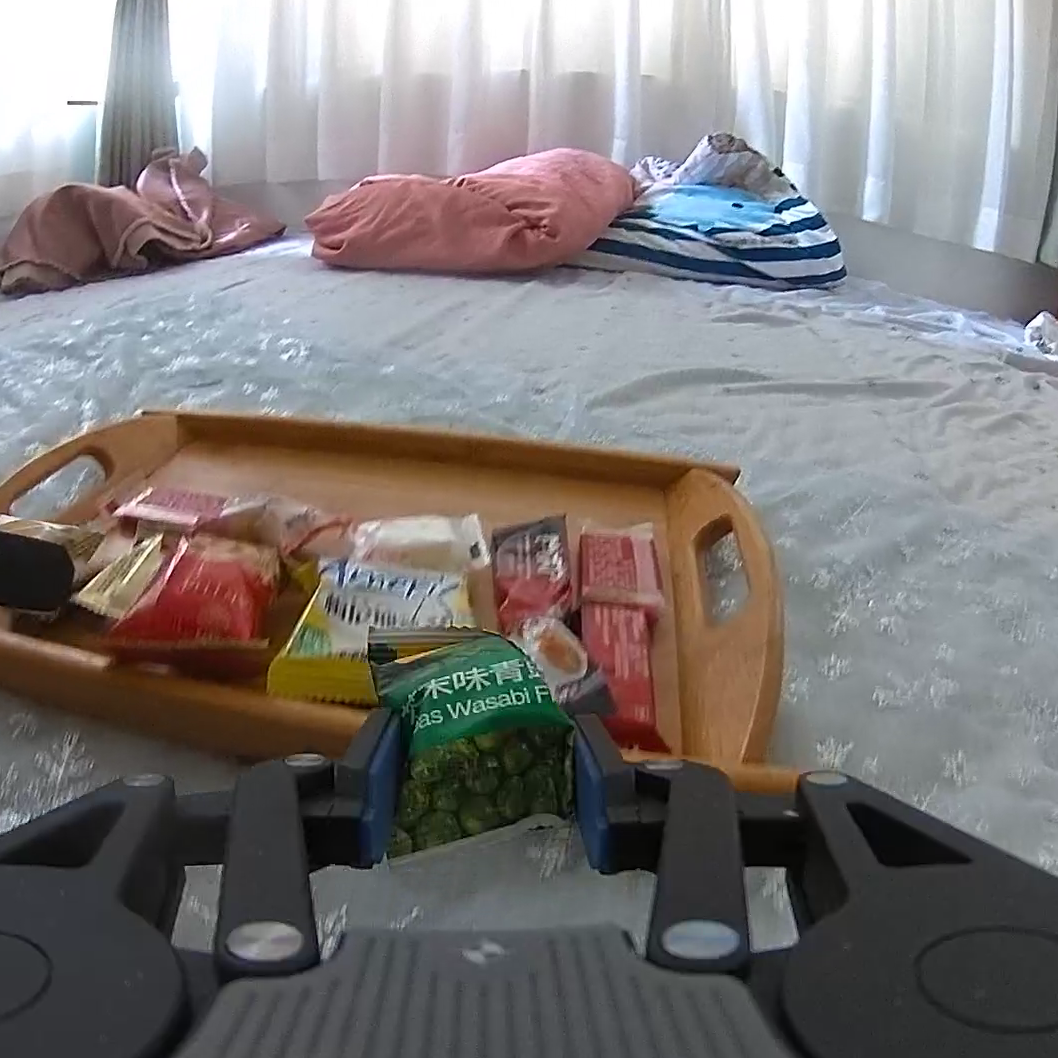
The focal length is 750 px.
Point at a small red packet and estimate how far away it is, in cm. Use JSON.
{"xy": [620, 567], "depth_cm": 32.4}
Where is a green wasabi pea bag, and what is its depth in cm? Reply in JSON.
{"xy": [492, 743], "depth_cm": 13.3}
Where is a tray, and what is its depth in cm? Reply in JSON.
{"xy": [720, 671], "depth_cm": 25.2}
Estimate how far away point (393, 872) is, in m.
0.195
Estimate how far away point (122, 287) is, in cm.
108.3
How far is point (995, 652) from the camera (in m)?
0.288
